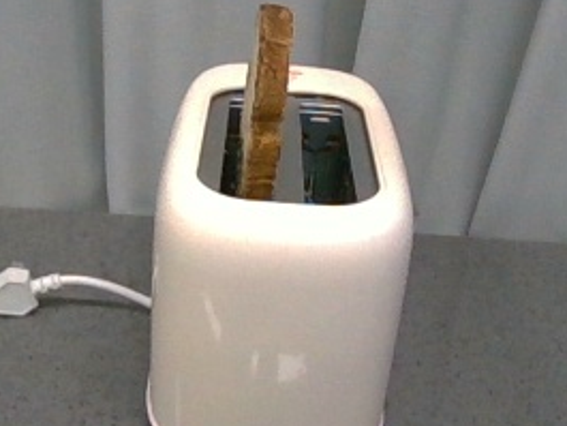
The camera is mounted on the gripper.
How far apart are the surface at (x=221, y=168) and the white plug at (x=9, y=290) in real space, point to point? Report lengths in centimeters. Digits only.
22.1
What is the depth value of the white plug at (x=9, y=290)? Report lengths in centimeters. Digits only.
57.9
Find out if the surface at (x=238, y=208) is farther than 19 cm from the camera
Yes
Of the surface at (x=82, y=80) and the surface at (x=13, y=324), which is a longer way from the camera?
surface at (x=82, y=80)
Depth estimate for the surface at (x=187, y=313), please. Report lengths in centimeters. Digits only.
41.8
